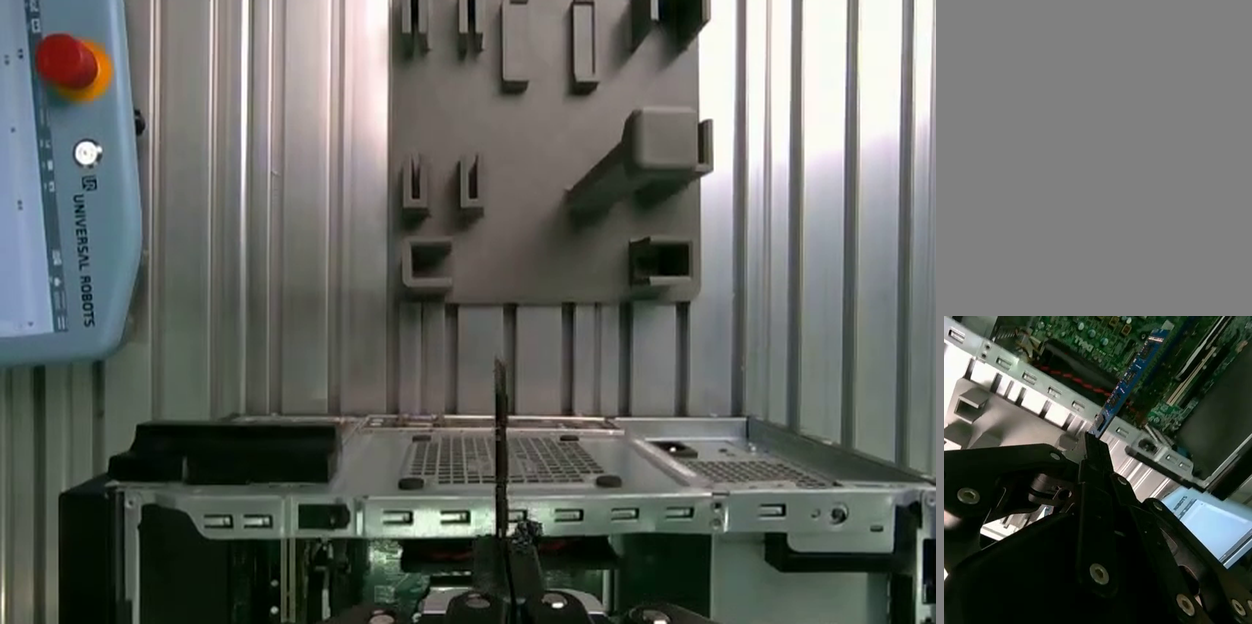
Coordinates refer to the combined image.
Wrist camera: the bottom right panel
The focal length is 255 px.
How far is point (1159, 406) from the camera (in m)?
0.364
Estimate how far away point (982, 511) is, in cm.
7.3
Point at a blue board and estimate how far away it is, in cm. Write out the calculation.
Position in the image: (1129, 377)
Endpoints: (1094, 434), (1163, 328)
Span in pixels = √((1163 - 1094)² + (434 - 328)²) = 126 px
True span ≈ 8.5 cm
Distance from the camera = focal length × true span / span in pixels = 255 × 8.5 / 126 = 17.2 cm
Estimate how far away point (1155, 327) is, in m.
0.316
